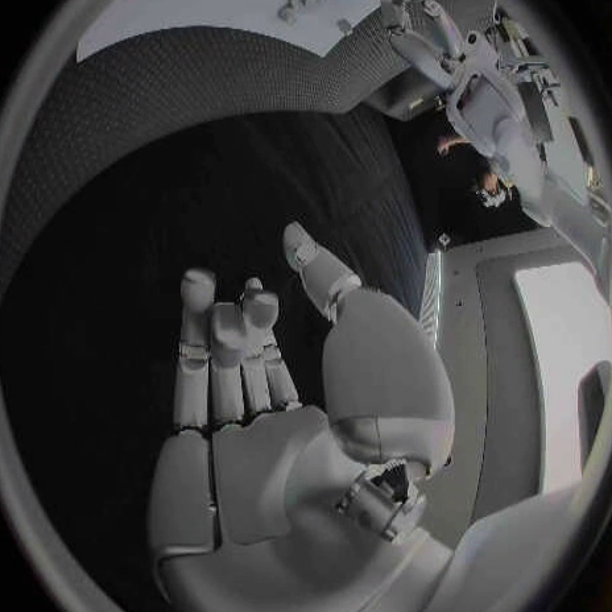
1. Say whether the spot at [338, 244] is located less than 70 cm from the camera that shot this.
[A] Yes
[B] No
[B]
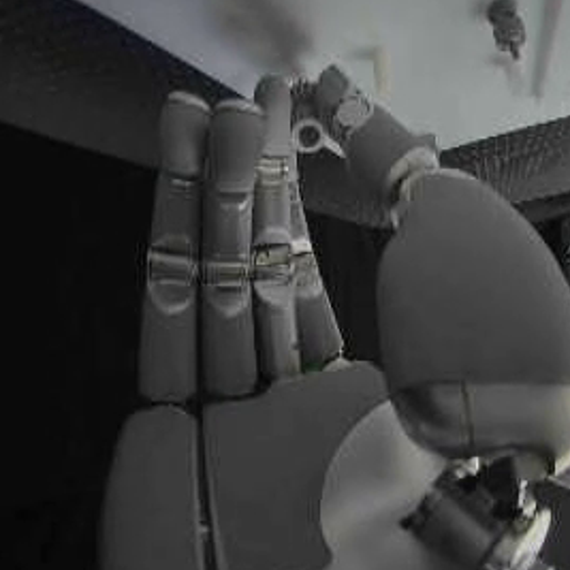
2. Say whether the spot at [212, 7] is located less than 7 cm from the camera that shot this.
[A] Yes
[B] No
[B]
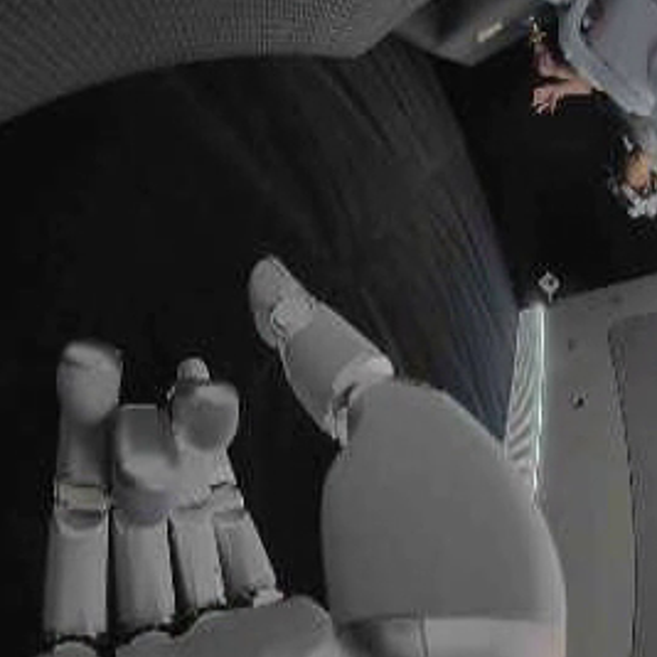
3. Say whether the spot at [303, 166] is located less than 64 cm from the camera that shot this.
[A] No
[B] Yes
[A]
